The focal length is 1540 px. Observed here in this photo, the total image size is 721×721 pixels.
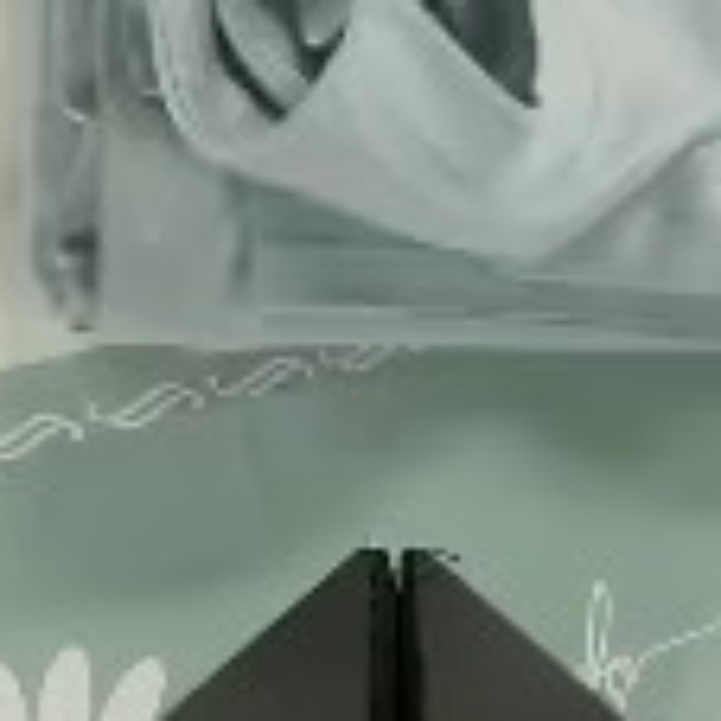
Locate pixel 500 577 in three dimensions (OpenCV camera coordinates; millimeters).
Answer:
(42, 65, 458)

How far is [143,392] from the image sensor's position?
1.368 feet

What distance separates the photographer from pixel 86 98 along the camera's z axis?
0.405m

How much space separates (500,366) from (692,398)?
0.234 ft

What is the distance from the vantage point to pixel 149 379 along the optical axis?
41.8 cm

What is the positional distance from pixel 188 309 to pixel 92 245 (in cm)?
3.0

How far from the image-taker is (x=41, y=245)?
16.02 inches

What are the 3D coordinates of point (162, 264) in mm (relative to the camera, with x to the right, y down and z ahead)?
(-52, -25, 407)

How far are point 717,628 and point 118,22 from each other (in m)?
0.264

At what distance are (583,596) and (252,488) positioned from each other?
0.114 metres

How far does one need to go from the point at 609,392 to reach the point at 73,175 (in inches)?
7.08

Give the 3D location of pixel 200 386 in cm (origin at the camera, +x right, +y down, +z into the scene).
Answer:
(-4.4, 0.7, 42.4)

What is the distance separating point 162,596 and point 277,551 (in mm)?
35

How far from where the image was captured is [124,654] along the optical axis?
16.10 inches

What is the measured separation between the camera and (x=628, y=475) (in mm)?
480

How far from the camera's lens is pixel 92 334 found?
0.412 m

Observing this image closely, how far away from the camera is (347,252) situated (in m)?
0.424

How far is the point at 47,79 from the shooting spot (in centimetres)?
40.8
